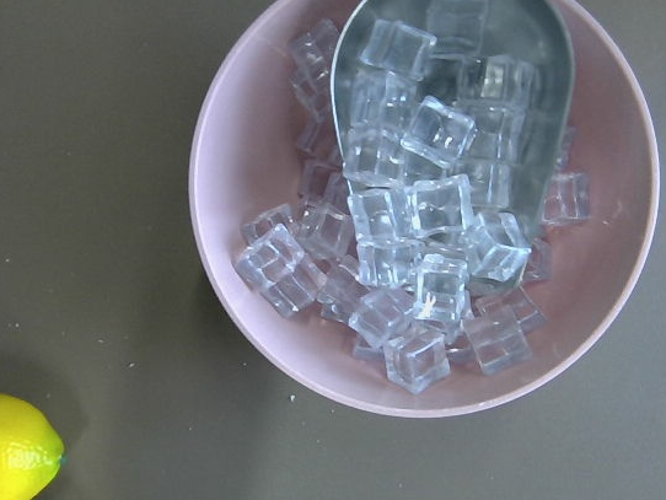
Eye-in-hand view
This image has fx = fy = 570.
Q1. Estimate the distance between the camera and the spot at 227,381.
A1. around 13.6 in

Q2. Which one is more in the foreground, the spot at 509,420 or the spot at 596,333?
A2. the spot at 596,333

Q3. Quick one: the spot at 481,87 nearer the lens than the spot at 21,144? Reply YES or NO.
A3. YES

Q4. Let me know the depth of the spot at 259,334.
A4. around 9.8 in

Q5. From where this photo was taken, how far away is the spot at 634,200?
A5. around 9.9 in

